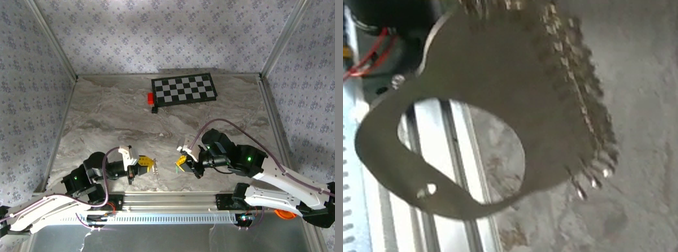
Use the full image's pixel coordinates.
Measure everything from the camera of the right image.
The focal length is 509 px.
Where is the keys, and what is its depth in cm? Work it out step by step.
Location: (525, 64)
Endpoints: (355, 139), (594, 73)
Apparent span = √((594 − 355)² + (139 − 73)²) = 248 px
Actual span ≈ 7.9 cm
Depth = focal length × actual span / apparent span = 509 × 7.9 / 248 = 16.2 cm
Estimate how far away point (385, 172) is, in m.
0.168
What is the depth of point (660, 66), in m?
0.385
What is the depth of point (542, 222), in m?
0.348
